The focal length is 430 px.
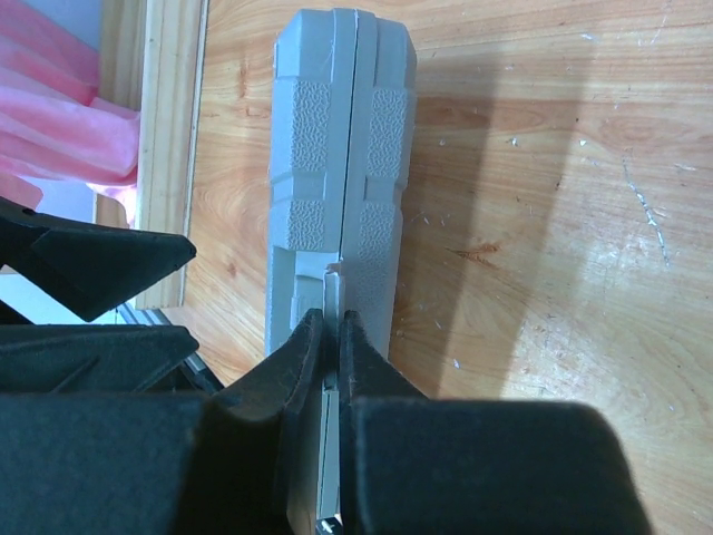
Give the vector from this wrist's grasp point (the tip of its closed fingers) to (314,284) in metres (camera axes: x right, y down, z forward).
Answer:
(-0.008, -0.012, 0.017)

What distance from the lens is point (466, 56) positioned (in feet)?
0.68

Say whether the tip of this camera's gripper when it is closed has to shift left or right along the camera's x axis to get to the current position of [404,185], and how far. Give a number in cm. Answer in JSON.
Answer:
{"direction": "right", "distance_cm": 2.6}

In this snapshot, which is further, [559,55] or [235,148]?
[235,148]

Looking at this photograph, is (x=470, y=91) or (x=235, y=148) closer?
(x=470, y=91)

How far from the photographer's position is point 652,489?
6.03 inches

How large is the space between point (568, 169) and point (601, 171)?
0.01 m

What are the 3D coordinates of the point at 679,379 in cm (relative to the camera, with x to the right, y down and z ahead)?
(11.1, 3.9, 14.7)

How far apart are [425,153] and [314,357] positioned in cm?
15.7

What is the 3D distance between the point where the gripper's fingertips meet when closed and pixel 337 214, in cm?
4.0

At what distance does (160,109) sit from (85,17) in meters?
0.29

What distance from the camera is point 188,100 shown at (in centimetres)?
44.5

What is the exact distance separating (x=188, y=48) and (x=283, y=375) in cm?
44.4

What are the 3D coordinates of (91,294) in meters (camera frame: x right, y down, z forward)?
(-0.145, 0.017, 0.238)

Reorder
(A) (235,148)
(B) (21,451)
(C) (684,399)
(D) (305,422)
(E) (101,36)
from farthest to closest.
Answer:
(E) (101,36), (A) (235,148), (C) (684,399), (D) (305,422), (B) (21,451)

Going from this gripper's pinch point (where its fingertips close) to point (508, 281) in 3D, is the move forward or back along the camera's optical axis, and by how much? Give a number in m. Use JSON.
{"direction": "forward", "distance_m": 0.045}

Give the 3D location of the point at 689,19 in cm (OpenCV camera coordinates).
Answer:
(11.1, -8.1, 14.3)

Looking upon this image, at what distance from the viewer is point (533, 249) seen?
185 mm

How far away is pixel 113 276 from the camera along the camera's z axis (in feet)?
0.77

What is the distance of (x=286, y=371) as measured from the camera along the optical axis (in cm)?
9.1

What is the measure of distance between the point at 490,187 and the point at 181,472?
7.55 inches

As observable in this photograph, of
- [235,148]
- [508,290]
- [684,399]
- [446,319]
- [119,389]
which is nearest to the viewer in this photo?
[684,399]

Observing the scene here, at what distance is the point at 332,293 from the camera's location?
0.14m

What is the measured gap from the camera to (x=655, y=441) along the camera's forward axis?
15.2 cm

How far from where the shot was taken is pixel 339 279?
139 mm

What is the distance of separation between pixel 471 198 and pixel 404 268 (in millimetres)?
55

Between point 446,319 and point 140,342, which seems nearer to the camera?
point 140,342
